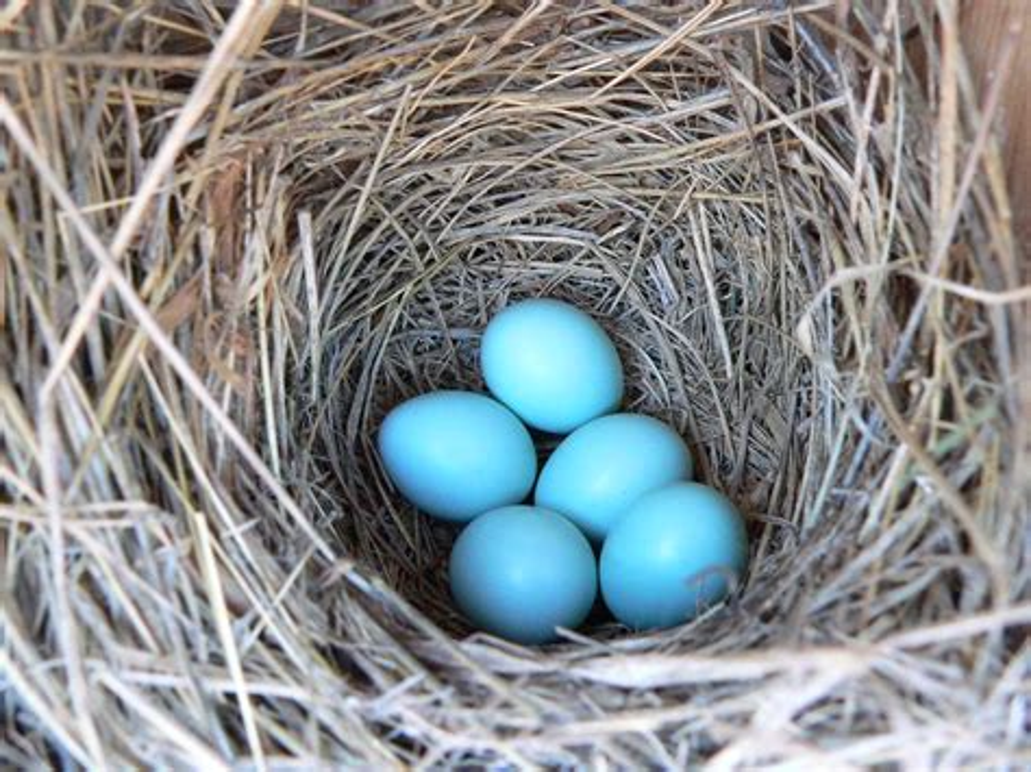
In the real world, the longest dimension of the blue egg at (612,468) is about 0.8in.
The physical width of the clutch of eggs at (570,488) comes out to 1.7in.
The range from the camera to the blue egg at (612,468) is 9.0in.
